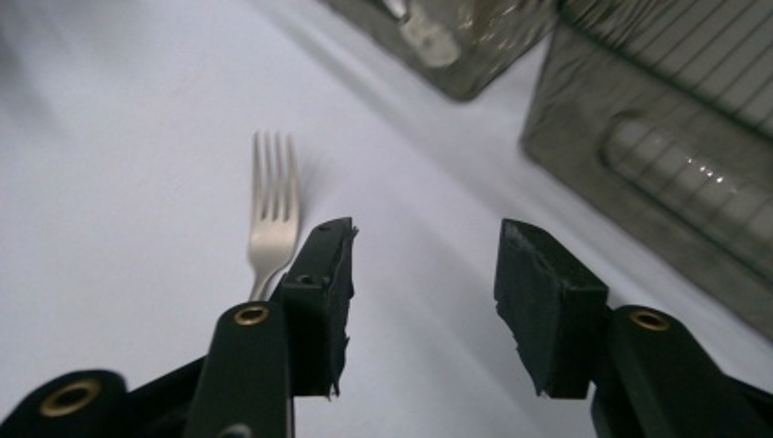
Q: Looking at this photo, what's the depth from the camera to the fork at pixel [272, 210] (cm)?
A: 19.0 cm
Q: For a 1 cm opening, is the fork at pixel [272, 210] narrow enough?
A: No
